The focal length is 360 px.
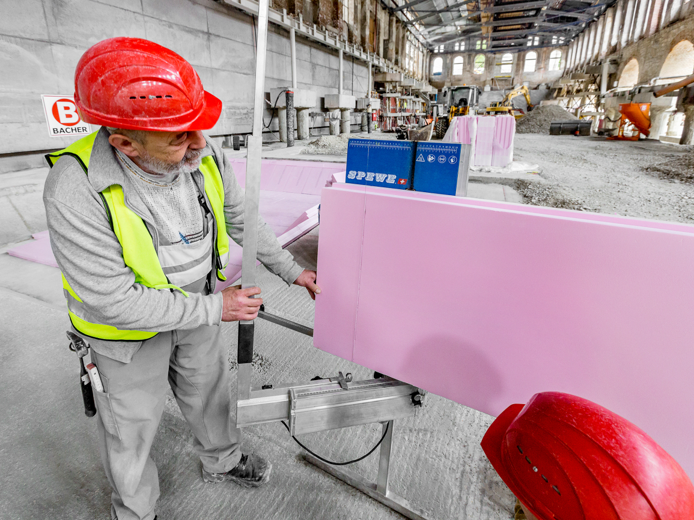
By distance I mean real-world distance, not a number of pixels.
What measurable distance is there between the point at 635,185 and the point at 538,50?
3898 centimetres

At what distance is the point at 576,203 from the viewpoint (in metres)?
5.64

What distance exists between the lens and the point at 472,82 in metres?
39.2

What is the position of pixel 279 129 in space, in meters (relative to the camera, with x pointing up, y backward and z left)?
(4.84, -13.40, 2.51)

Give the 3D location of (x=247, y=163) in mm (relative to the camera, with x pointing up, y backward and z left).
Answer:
(241, -906, 249)

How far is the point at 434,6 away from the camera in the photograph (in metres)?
29.1

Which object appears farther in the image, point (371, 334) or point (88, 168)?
point (371, 334)

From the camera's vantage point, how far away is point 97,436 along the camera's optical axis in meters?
1.97

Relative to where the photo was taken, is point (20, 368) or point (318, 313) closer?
point (318, 313)

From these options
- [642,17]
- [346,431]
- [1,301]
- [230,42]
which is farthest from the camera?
[642,17]

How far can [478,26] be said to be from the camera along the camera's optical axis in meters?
33.6

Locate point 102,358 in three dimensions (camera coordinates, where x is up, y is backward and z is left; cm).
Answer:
(-35, -130, 87)

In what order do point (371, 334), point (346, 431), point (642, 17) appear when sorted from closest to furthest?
point (371, 334)
point (346, 431)
point (642, 17)

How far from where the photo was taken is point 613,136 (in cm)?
1619

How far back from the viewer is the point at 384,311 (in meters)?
1.40

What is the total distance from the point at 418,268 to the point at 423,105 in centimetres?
3275

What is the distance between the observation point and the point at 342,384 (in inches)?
49.2

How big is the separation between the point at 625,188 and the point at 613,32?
2923 centimetres

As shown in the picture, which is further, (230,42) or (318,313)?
(230,42)

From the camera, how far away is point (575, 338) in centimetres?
108

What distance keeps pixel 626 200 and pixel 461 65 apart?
1563 inches

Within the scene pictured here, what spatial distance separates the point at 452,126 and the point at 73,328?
8.97 meters

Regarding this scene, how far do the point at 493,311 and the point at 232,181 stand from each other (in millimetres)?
1136
